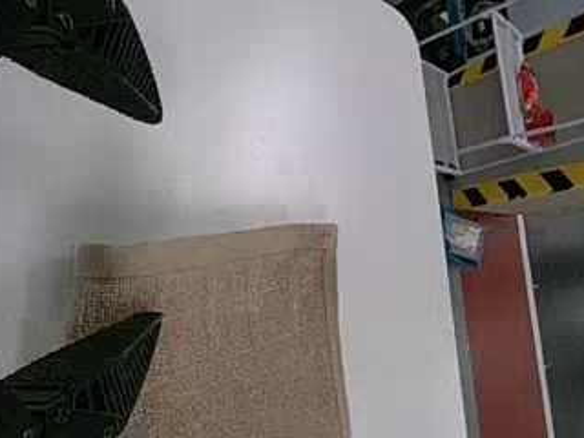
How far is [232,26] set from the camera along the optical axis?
10.64 inches

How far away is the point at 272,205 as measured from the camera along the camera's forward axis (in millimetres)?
269

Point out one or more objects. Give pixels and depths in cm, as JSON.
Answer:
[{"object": "towel", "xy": [239, 338], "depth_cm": 22.4}]

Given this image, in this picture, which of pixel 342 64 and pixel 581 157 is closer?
pixel 342 64

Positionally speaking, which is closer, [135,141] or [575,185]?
[135,141]

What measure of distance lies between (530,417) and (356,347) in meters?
2.69

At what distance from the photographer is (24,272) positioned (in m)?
0.18

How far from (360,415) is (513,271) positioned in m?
2.56

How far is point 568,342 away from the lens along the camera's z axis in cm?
287.2

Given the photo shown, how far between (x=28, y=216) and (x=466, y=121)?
2097 millimetres

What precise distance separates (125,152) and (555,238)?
3.60 m

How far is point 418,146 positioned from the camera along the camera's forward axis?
38.6 cm

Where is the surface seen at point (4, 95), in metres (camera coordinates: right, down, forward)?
(-0.130, -0.056, 0.185)

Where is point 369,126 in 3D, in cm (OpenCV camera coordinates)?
(6.9, -8.1, 34.5)

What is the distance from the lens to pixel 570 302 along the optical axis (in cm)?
302.9

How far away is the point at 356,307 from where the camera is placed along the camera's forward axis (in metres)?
0.30

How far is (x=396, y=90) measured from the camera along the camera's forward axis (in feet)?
1.25

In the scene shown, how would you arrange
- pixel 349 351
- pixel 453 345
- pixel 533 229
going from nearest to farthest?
pixel 349 351, pixel 453 345, pixel 533 229
